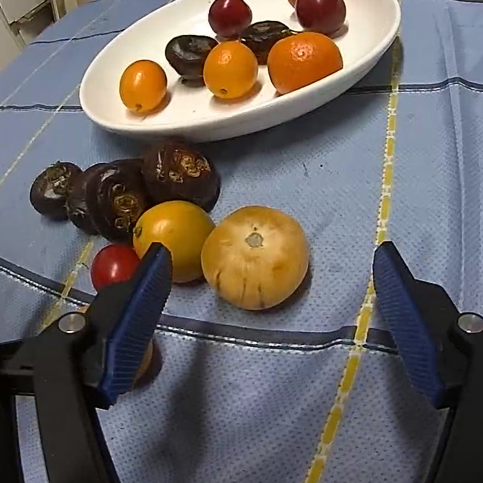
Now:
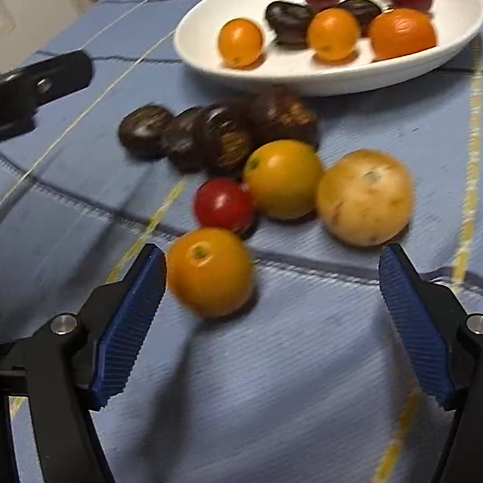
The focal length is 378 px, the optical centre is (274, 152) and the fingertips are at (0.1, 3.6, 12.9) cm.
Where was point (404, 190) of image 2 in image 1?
[288, 251]
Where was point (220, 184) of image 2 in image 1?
[114, 251]
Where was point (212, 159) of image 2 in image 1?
[110, 222]
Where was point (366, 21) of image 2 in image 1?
[267, 49]
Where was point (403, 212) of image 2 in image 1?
[290, 275]
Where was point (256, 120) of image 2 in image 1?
[148, 178]
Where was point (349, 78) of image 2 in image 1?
[245, 120]
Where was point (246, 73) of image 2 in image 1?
[145, 122]
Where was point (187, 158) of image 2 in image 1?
[88, 222]
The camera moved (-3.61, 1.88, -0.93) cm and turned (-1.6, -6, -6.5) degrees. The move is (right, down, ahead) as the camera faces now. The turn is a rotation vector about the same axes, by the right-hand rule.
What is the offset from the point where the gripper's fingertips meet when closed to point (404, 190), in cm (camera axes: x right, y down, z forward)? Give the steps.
In image 1: (288, 251)
Lens distortion: small
Corrected for the turn = (288, 251) rotated by (1.6, 6, 6.5) degrees = (317, 244)
Shift in x = 317 - 404 = -87 px
Pixels from centre = 317 - 274 = 43 px
Depth = (focal length · move right - pixels from centre · move ahead) / shift = (378 · (-3.61) - 43 · (-0.93)) / (-87) = (-1364.58 - (-39.99)) / (-87) = -1324.59 / (-87) = 15.2 cm
Right of the camera ≈ 5.5 cm
Down from the camera ≈ 1.6 cm
From the fingertips = (right, down, depth) - fingertips = (5.5, 1.6, 15.2) - (0.1, 3.6, 12.9) = (5.4, -2.0, 2.3) cm
Is that point where the fingertips would close? no
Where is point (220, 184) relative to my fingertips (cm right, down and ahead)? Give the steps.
In image 1: (114, 251)
Lens distortion: too large to triangulate
Depth by eye ≈ 17.3 cm
Right of the camera = (x - centre x) · depth / focal length = (220 - 274) · 17.3 / 378 = -2.5 cm
Down from the camera = (y - centre y) · depth / focal length = (184 - 152) · 17.3 / 378 = 1.5 cm
From the fingertips = (right, down, depth) - fingertips = (-2.5, 1.5, 17.3) - (0.1, 3.6, 12.9) = (-2.6, -2.1, 4.4) cm
Is that point where the fingertips would close? no
